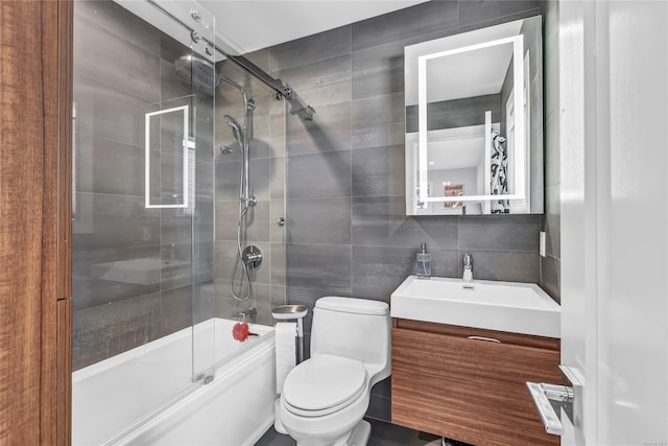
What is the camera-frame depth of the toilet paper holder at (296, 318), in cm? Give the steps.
Edges: (302, 304), (297, 362)
Real span across the line of sight ≈ 36.4 cm
Span in pixels = √((302 − 297)² + (362 − 304)²) = 58 px
Focal length ≈ 300 px
Depth = focal length × real span ÷ span in pixels = 300 × 36.4 ÷ 58 = 188.3 cm
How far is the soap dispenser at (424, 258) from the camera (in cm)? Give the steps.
Edges: (422, 243), (424, 277)
Real span across the line of sight ≈ 19.3 cm
Span in pixels = √((424 − 422)² + (277 − 243)²) = 34 px
Depth = focal length × real span ÷ span in pixels = 300 × 19.3 ÷ 34 = 170.3 cm
